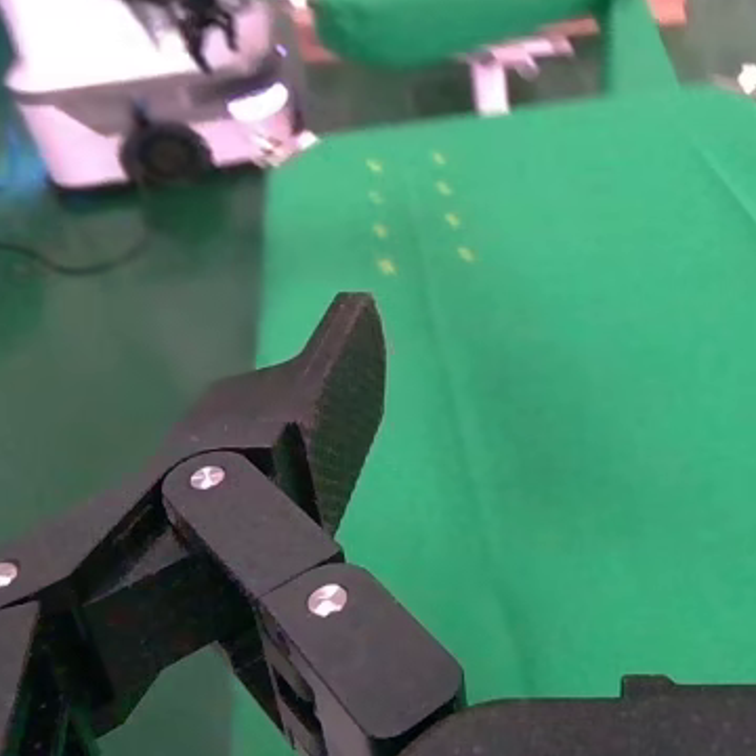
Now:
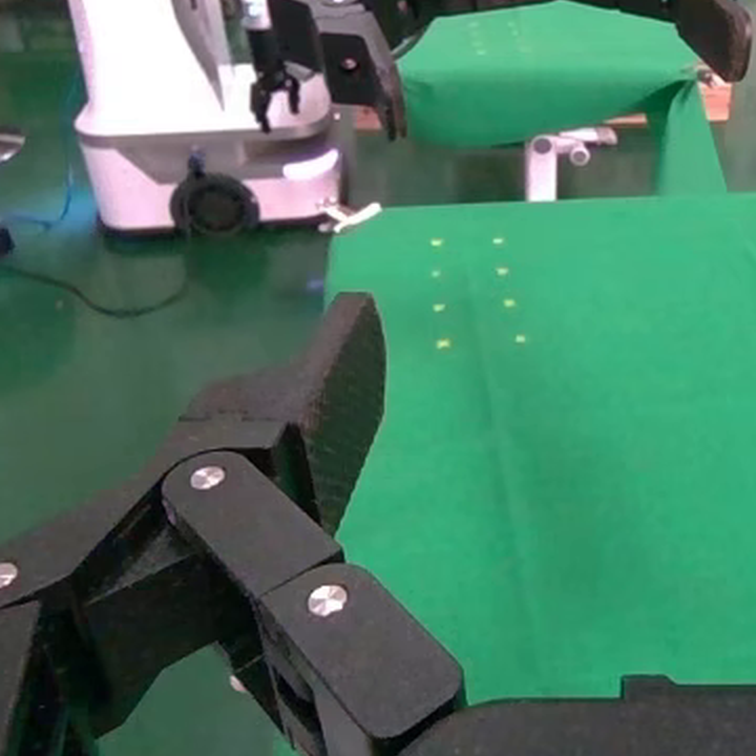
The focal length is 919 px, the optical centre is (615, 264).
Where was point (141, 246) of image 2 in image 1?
[96, 202]
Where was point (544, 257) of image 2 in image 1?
[488, 170]
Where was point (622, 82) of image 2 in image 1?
out of view
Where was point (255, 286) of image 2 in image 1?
[215, 231]
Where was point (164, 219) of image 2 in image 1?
[115, 172]
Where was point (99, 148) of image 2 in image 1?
[36, 105]
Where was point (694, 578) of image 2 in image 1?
[651, 479]
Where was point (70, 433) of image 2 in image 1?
[43, 396]
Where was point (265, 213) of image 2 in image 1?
[218, 155]
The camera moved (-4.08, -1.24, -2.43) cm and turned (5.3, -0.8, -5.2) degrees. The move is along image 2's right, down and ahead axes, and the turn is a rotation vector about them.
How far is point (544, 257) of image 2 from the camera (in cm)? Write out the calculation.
Match in image 1: (488, 170)
Lens distortion: small
Corrected for the turn = (488, 170) rotated by (-5.3, 0.8, 5.2) degrees = (507, 245)
Shift in x = 507 - 544 = -37 px
Pixels from centre = 507 - 615 = -108 px
Depth = (focal length × move right - pixels from centre × move ahead) / shift = (919 × (-4.08) - (-108) × (-2.43)) / (-37) = (-3749.52 - 262.44) / (-37) = -4011.96 / (-37) = 108.4 cm
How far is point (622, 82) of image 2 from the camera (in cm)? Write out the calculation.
Match in image 1: out of view, so can't triangulate
Estimated depth ≈ 162.9 cm
